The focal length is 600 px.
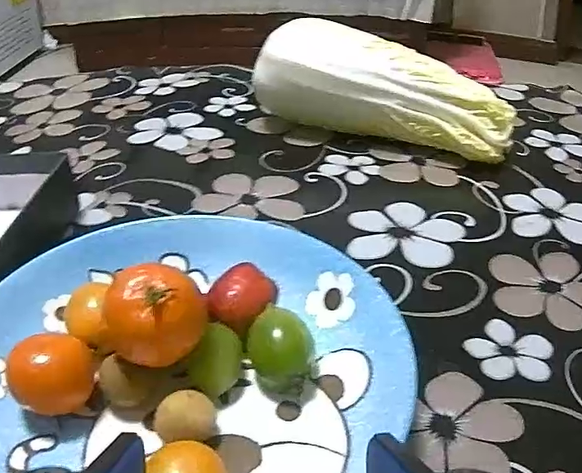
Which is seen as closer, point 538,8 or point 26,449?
point 26,449

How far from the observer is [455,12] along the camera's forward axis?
2065 mm

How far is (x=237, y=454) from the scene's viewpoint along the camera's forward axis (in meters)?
0.232

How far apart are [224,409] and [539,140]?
36.9 centimetres

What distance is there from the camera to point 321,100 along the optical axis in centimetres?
45.5

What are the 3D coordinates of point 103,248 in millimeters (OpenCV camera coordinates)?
(-99, 5, 311)

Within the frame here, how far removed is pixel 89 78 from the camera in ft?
2.030

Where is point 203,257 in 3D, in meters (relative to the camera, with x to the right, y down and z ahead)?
(-0.046, 0.011, 0.320)

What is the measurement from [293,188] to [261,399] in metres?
0.192

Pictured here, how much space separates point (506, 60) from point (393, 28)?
0.585 metres

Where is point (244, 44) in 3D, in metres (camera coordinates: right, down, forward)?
(-0.139, -0.607, 1.848)

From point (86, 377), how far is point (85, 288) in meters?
0.052

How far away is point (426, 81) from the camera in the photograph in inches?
17.07

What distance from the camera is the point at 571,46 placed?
2.225 m

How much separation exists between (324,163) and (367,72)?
0.250 ft

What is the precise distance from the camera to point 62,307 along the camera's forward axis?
0.966 ft

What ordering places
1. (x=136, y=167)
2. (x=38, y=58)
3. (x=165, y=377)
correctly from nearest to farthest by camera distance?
1. (x=165, y=377)
2. (x=136, y=167)
3. (x=38, y=58)

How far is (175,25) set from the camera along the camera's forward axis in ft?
6.038

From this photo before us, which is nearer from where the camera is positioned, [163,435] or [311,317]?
[163,435]

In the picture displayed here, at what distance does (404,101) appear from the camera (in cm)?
43.7

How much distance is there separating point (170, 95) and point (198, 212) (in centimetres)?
21.6

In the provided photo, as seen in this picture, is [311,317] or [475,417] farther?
[311,317]

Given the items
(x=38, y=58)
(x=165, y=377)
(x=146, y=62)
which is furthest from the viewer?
(x=38, y=58)
